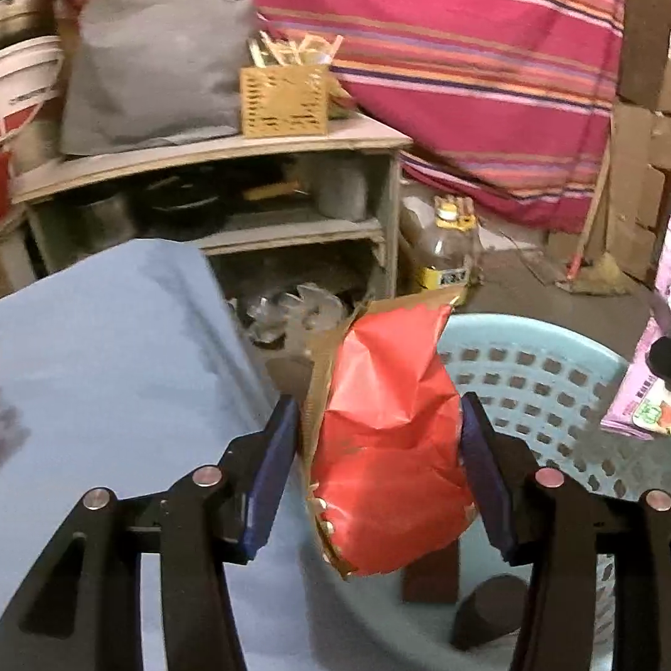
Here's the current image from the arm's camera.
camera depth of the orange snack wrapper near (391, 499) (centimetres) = 10.2
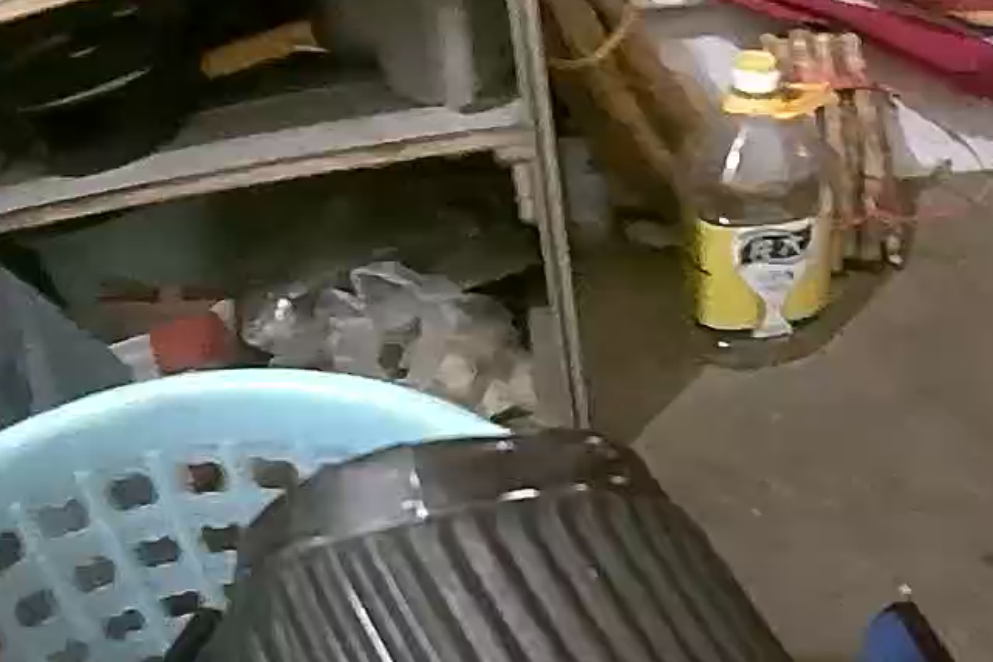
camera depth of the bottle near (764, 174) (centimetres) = 94.7
